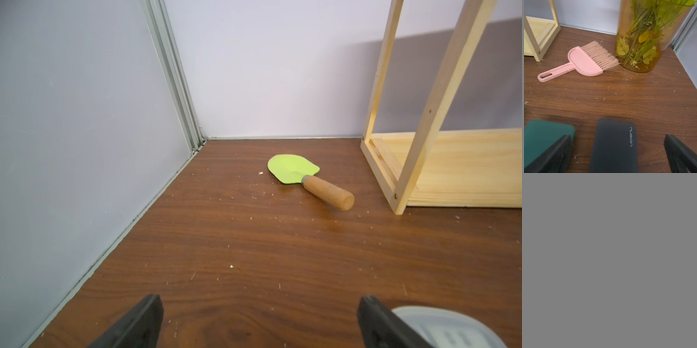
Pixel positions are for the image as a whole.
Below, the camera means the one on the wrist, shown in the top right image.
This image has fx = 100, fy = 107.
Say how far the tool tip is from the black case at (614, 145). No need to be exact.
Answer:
8 cm
